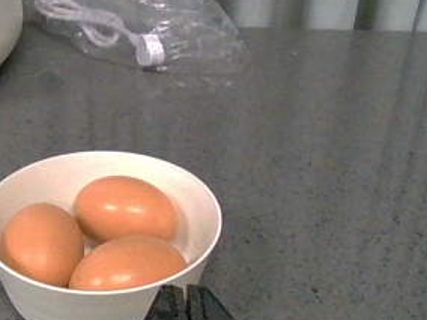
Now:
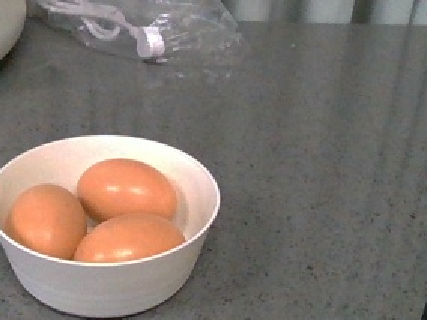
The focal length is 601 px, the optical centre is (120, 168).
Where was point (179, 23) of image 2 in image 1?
[180, 30]
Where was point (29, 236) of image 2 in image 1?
[23, 260]
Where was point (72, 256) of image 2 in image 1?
[69, 281]
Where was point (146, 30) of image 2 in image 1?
[146, 38]
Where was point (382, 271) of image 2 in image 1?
[390, 293]
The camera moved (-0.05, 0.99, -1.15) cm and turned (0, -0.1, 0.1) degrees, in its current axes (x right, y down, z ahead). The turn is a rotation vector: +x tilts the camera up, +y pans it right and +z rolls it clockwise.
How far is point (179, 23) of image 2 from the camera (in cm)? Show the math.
Same point in image 1: (180, 30)
Lens distortion: small
With the camera's turn undone = (180, 30) rotated by (0, 0.1, -0.1) degrees = (181, 30)
Disparity in y = 30 − 23 = 7 px, too small to triangulate
Depth by eye ≈ 60.0 cm
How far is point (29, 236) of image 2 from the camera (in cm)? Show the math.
Same point in image 1: (23, 260)
Lens distortion: small
With the camera's turn undone = (23, 260) rotated by (0, 0.1, -0.1) degrees = (24, 260)
Disparity in y = 260 − 236 = 24 px
Pixels from centre = 260 − 168 = 92 px
Depth = (focal length × move down − pixels from centre × move ahead) / disparity = (601 × 0.99 − 92 × (-1.15)) / 24 = (594.99 − (-105.8)) / 24 = 700.79 / 24 = 29.2 cm
